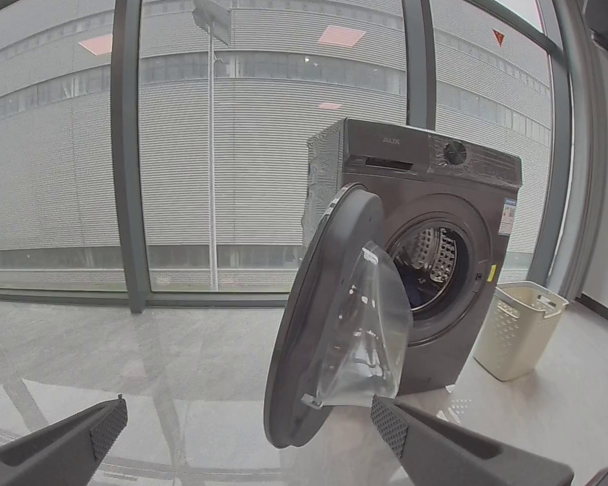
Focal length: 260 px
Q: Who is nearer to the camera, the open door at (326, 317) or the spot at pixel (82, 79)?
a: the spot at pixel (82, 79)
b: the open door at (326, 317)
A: b
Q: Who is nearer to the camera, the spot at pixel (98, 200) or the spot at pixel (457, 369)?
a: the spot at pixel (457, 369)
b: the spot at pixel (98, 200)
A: a
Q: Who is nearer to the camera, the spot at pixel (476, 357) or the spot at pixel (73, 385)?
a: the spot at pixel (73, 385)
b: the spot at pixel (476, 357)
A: a
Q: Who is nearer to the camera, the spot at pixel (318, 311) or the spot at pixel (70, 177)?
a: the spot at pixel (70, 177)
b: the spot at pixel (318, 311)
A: b
